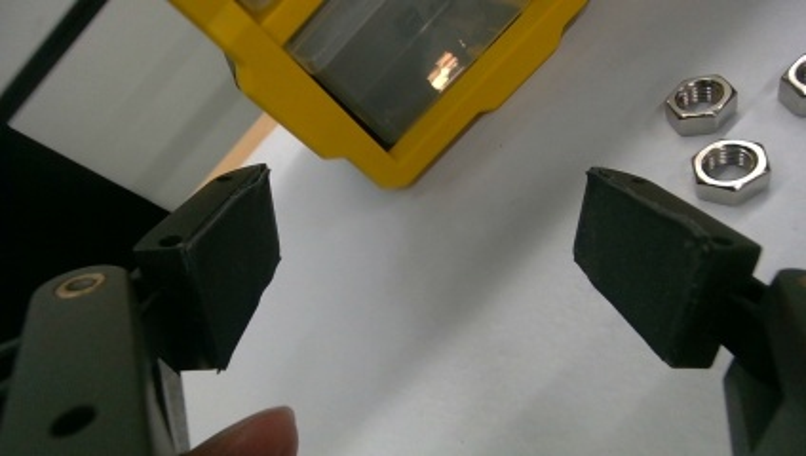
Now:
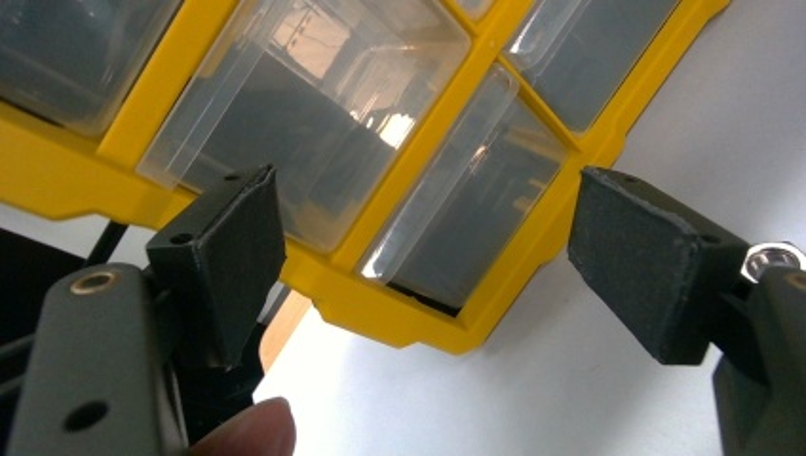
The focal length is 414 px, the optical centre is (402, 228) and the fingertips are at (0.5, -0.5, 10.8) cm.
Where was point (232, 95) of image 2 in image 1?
out of view
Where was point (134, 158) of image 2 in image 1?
out of view
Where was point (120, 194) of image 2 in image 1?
out of view
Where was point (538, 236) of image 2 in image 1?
[481, 80]
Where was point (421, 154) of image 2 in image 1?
out of view
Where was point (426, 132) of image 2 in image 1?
out of view
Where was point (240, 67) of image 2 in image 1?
out of view
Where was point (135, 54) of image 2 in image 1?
out of view
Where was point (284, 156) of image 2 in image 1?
out of view
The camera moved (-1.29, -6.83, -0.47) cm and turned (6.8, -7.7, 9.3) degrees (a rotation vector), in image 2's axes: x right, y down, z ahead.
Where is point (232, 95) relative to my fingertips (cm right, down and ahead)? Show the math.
Match in image 1: out of view, so can't triangulate
Depth by eye ~ 14.1 cm
Right of the camera = (x - centre x) * depth / focal length = (232 - 402) * 14.1 / 414 = -5.8 cm
Down from the camera = (y - centre y) * depth / focal length = (95 - 228) * 14.1 / 414 = -4.5 cm
From the fingertips = (right, down, depth) - fingertips = (-5.8, -4.5, 14.1) - (0.5, -0.5, 10.8) = (-6.3, -4.0, 3.3) cm
Between the fingers? no
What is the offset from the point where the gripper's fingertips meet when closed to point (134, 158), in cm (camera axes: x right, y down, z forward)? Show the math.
Match in image 1: out of view, so can't triangulate
Depth by eye ~ 13.6 cm
Right of the camera = (x - centre x) * depth / focal length = (134 - 402) * 13.6 / 414 = -8.8 cm
Down from the camera = (y - centre y) * depth / focal length = (158 - 228) * 13.6 / 414 = -2.3 cm
From the fingertips = (right, down, depth) - fingertips = (-8.8, -2.3, 13.6) - (0.5, -0.5, 10.8) = (-9.3, -1.8, 2.8) cm
Between the fingers? no
